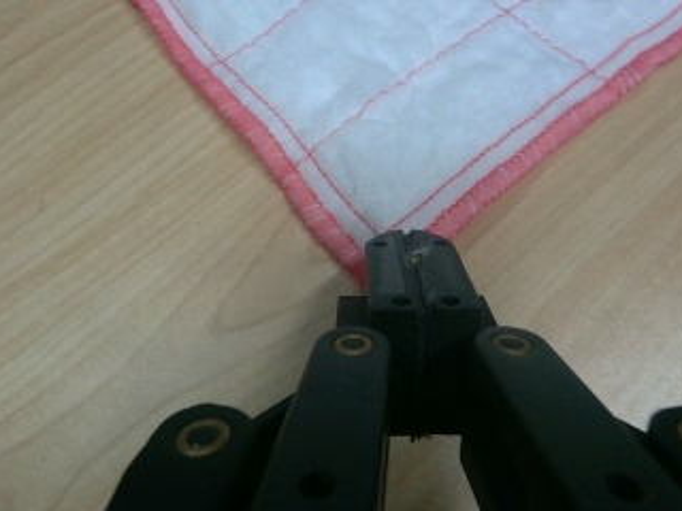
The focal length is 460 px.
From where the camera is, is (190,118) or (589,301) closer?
(589,301)

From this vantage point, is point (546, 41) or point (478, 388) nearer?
point (478, 388)

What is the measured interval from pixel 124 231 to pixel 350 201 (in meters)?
0.060

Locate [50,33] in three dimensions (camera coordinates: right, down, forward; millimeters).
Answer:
(-97, -74, 158)

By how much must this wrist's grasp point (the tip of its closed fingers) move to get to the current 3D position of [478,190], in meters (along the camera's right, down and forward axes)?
(0.023, -0.025, 0.011)

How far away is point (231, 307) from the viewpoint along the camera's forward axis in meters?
0.114

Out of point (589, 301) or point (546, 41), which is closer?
point (589, 301)

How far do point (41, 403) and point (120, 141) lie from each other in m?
0.073

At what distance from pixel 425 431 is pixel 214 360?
53 millimetres

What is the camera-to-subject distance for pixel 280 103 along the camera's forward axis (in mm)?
141

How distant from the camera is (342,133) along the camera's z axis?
135 millimetres

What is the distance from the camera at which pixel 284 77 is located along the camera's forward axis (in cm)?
14.5

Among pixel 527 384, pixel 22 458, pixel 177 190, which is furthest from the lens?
pixel 177 190

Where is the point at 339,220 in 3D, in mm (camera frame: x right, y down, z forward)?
(0, -9, 123)

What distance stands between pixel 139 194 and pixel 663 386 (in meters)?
0.139

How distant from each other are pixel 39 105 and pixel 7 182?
0.091 ft

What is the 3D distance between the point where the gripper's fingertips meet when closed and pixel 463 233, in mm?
23

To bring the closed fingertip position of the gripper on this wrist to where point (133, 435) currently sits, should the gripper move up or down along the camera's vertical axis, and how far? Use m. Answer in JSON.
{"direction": "down", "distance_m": 0.032}

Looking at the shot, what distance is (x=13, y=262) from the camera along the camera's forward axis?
0.122m

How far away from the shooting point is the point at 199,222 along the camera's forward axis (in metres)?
0.124

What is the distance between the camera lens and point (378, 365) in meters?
0.066

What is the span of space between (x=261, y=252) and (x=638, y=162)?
0.107 meters

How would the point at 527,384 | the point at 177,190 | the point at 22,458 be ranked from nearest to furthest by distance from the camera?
1. the point at 527,384
2. the point at 22,458
3. the point at 177,190

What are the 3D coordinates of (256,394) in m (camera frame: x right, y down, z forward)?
(-0.019, 0.031, 0.105)

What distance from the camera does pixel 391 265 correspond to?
0.292 ft

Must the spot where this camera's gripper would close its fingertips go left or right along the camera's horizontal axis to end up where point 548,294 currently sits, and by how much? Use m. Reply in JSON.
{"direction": "right", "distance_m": 0.036}

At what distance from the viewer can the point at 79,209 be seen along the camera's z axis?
128 mm
